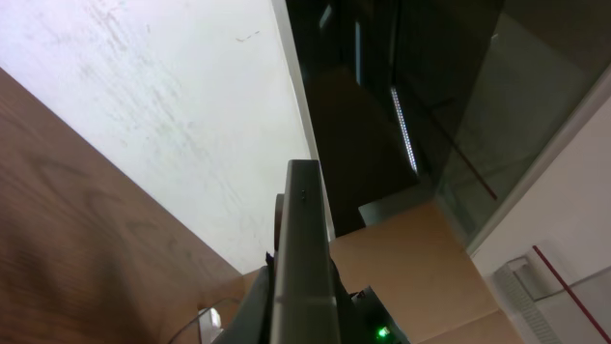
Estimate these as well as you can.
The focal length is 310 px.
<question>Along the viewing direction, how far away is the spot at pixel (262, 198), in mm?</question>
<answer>Estimated at 824 millimeters.</answer>
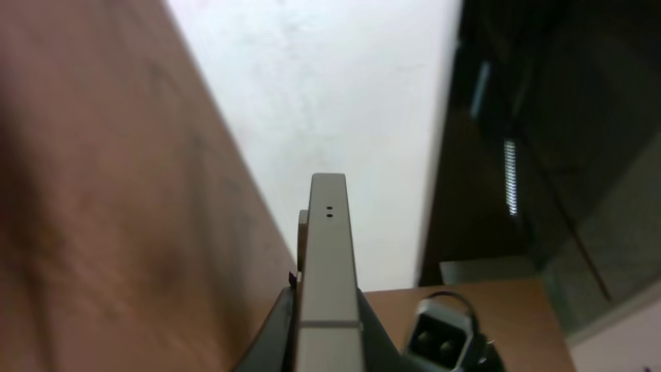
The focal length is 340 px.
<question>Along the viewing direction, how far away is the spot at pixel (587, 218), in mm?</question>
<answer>Estimated at 1447 millimeters.</answer>
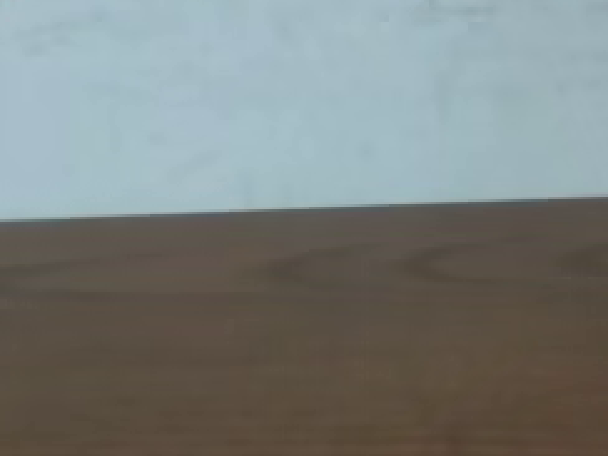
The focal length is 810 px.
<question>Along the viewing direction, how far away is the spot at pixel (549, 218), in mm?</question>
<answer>Estimated at 591 millimeters.</answer>
